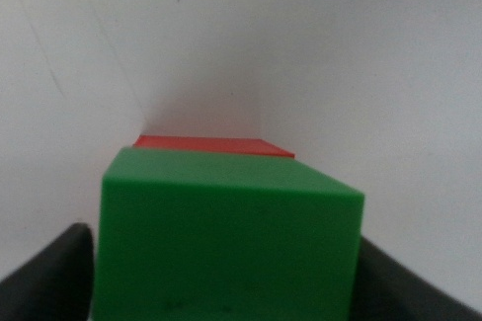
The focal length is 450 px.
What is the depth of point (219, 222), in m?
0.089
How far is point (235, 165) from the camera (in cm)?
11.8
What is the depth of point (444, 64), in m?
0.180
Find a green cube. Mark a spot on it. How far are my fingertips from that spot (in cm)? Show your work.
Where the fingertips would meet: at (206, 261), depth ≈ 11.9 cm
Green cube: at (228, 230), depth ≈ 8.9 cm
Ahead = object depth - fingertip depth = 8.9 - 11.9 = -3.0 cm
Right of the fingertips ≈ 0.3 cm
Down from the fingertips ≈ -1.4 cm
Straight-line distance = √(ahead² + right² + down²) = √((-3.0)² + 0.3² + (-1.4)²) = 3.3 cm
